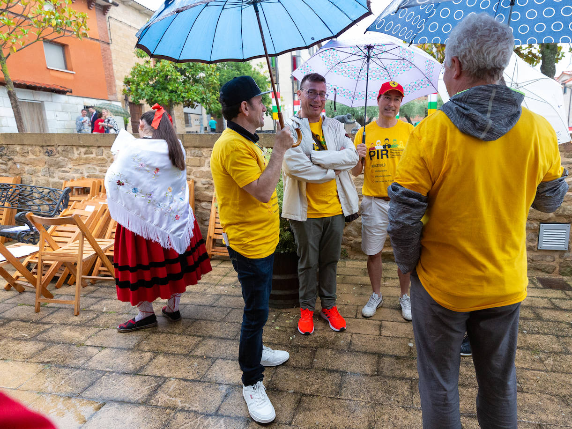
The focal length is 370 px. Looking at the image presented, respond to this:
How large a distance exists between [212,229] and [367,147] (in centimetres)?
248

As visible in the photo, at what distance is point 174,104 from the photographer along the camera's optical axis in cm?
1774

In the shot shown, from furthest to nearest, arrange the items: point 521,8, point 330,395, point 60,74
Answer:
1. point 60,74
2. point 330,395
3. point 521,8

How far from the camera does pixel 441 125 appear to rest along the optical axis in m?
1.28

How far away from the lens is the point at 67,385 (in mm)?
2517

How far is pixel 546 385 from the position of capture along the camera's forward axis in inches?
90.3

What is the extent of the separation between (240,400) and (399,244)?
1.52 m

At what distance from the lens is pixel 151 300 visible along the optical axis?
3138 millimetres

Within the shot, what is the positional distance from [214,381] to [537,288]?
3.41 m

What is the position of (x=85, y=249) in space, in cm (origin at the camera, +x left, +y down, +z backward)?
(212, 38, -397)

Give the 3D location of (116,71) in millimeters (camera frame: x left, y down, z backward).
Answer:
(9156, -7767, -20199)

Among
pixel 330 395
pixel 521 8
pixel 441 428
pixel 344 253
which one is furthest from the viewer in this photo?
pixel 344 253

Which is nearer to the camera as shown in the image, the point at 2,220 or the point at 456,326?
the point at 456,326

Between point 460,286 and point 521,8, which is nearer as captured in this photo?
point 460,286

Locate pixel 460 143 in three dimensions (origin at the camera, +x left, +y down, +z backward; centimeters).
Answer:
(-61, -25, -125)

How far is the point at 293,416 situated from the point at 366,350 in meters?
0.84

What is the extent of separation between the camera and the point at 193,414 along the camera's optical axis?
2.21 metres

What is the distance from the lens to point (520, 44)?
6.64ft

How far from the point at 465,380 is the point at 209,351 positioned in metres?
1.83

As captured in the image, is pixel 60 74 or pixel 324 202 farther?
pixel 60 74

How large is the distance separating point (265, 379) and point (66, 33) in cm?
1910

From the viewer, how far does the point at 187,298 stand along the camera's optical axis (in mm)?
3849

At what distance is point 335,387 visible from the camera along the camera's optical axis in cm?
237
